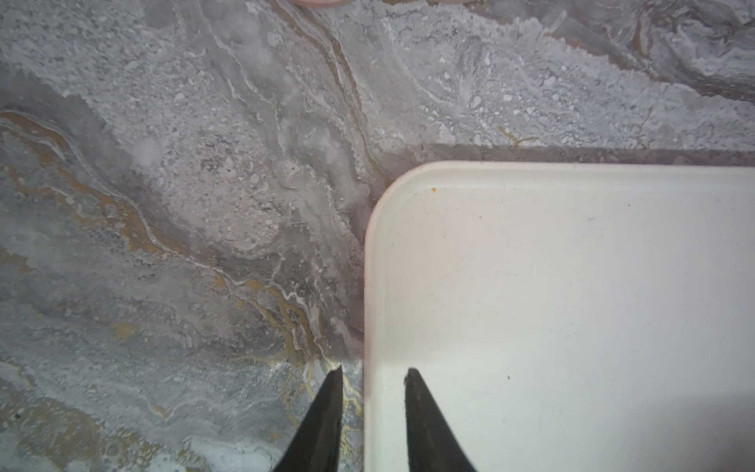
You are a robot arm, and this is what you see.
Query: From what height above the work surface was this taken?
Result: around 0.125 metres
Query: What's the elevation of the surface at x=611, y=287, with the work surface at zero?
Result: around 0.000 metres
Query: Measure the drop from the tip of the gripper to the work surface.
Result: around 0.035 metres
